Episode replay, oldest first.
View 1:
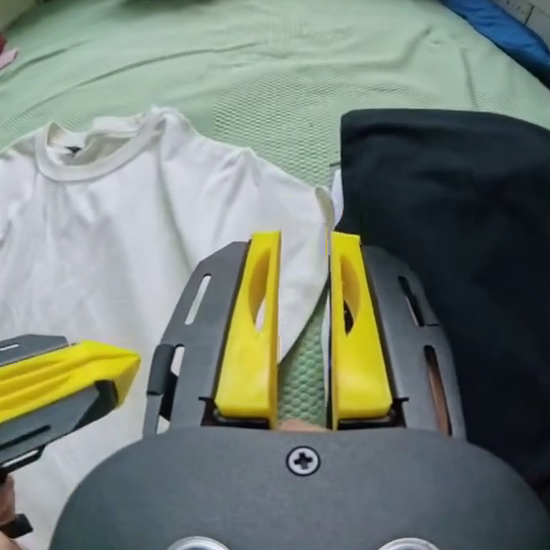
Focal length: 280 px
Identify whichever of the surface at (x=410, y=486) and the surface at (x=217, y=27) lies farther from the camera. Farther: the surface at (x=217, y=27)
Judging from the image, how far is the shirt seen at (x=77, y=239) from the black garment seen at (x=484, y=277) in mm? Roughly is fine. 352 mm or so.
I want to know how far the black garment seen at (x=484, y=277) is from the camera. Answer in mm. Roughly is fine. Around 134 mm.
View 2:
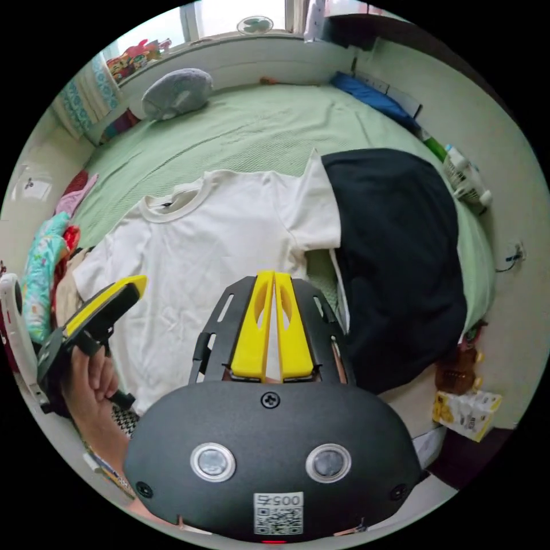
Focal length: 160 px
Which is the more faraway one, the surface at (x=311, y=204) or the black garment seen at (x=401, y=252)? The farther one is the surface at (x=311, y=204).
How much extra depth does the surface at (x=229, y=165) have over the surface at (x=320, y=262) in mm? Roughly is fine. Approximately 63 mm.
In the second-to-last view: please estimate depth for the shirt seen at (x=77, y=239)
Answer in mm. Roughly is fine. Depth: 259 mm.
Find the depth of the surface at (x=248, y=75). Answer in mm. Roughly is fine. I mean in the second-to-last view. That's 363 mm.
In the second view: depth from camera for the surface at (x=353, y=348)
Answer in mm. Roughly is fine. Somewhere near 177 mm.
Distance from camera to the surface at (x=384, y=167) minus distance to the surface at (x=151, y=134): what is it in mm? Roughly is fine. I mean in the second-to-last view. About -124 mm.
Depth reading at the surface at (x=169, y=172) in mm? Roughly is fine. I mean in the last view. 339 mm or so.
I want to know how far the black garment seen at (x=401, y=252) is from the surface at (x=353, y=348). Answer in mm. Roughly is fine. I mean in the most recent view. ~137 mm
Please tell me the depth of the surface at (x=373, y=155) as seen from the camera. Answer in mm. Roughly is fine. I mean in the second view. It's 194 mm away.
